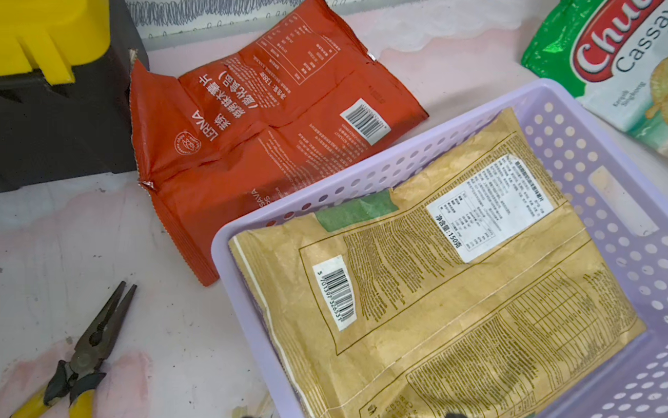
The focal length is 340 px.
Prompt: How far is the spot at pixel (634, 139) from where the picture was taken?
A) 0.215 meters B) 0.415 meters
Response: B) 0.415 meters

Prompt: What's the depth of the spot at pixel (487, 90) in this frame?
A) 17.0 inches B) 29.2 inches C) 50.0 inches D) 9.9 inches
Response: A) 17.0 inches

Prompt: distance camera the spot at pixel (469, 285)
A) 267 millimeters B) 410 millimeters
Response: A) 267 millimeters

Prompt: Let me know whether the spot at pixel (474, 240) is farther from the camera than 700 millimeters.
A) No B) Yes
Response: A) No

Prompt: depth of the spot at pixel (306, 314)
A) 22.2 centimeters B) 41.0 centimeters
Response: A) 22.2 centimeters

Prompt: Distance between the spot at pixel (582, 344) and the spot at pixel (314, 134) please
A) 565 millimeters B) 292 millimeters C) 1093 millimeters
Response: B) 292 millimeters

